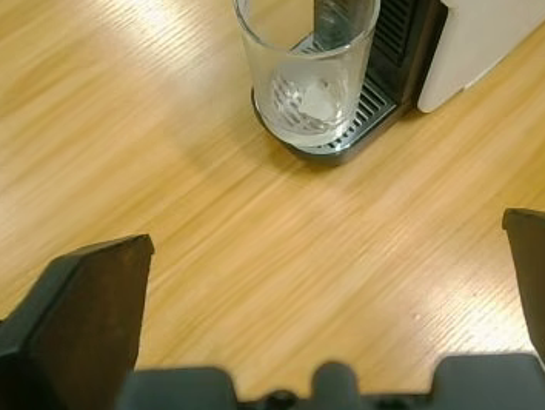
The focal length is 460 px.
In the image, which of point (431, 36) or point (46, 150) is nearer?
point (431, 36)

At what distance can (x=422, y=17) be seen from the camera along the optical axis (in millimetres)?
251

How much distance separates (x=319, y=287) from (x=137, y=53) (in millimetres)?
226

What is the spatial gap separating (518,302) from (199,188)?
22.5cm

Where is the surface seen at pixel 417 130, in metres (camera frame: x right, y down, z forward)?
(0.106, -0.054, 0.335)

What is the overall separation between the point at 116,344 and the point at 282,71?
0.181 metres

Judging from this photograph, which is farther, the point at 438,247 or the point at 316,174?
the point at 316,174

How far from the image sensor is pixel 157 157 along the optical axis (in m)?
0.336

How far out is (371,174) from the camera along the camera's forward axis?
1.055ft

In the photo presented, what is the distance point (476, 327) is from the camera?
271mm

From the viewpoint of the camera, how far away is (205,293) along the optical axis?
292mm

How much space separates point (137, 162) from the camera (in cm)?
33.5

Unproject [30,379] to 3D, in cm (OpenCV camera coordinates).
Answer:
(-4.0, 2.9, 7.7)

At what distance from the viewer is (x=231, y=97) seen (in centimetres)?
35.4

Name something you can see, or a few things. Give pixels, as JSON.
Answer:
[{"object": "glass", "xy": [308, 63]}]

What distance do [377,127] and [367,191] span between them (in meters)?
0.043

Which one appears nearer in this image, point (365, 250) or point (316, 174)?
point (365, 250)

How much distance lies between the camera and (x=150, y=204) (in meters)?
0.321
